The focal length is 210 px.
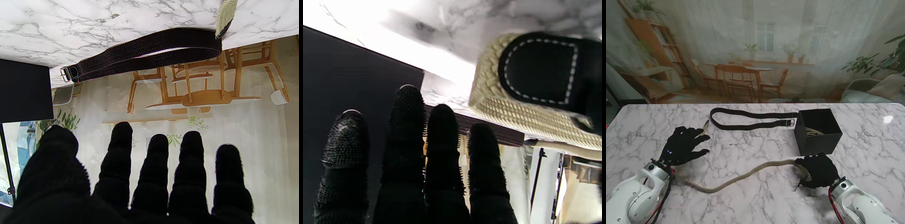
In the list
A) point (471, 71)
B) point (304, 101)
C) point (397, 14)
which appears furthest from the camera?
point (471, 71)

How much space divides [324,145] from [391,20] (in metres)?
0.099

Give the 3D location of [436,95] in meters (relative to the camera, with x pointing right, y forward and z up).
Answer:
(-0.023, 0.291, 0.023)

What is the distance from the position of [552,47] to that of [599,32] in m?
0.022

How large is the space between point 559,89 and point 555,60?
12mm

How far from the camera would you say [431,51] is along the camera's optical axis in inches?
5.71

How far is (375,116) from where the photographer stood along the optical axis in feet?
0.536

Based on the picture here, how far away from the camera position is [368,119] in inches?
6.34

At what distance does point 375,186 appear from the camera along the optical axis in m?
0.162

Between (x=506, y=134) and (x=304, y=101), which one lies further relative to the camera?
(x=506, y=134)

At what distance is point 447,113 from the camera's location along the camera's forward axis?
0.117m

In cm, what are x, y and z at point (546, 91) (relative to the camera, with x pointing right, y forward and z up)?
(3.6, 8.4, 0.8)

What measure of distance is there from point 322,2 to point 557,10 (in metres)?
0.115

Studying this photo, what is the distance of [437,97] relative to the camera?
30.2cm

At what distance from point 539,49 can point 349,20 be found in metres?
0.107

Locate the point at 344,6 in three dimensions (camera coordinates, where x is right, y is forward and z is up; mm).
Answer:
(-58, 107, 56)

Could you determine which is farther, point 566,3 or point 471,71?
point 471,71

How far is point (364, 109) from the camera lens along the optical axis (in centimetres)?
15.9

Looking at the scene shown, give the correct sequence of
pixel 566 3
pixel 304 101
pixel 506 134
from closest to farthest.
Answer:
pixel 566 3 → pixel 304 101 → pixel 506 134

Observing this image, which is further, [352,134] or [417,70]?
[417,70]

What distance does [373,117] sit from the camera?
16.2 centimetres

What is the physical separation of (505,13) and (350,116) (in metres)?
0.084

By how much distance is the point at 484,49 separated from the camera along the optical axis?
0.419 feet
